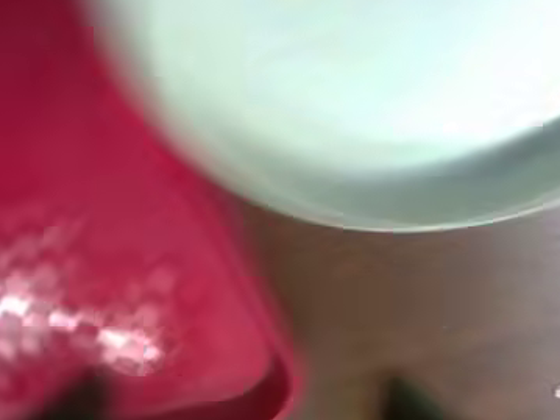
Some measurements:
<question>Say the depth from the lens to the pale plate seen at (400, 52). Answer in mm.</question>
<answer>That's 172 millimetres.</answer>
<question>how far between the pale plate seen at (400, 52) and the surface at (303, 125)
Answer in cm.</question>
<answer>About 4.1 centimetres apart.</answer>
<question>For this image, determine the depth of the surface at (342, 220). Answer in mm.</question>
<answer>It's roughly 200 millimetres from the lens.</answer>
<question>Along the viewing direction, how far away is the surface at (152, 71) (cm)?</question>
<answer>Roughly 16.8 centimetres.</answer>
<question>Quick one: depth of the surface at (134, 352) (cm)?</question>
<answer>Somewhere near 25.6 centimetres.</answer>
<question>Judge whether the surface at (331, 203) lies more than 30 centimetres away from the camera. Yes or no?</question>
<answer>No</answer>
